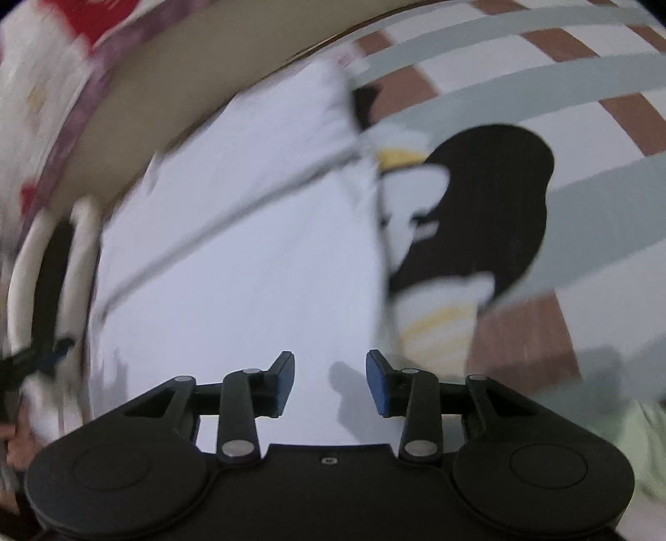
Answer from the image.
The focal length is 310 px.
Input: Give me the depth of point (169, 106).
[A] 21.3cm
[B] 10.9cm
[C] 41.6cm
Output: C
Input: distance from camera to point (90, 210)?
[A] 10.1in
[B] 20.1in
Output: B
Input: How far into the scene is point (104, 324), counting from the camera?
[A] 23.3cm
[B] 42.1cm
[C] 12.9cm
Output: B
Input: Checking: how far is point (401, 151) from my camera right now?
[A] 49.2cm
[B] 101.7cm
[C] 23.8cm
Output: C
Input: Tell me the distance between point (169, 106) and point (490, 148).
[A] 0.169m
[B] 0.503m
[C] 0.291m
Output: B
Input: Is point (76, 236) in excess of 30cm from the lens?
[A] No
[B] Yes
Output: B
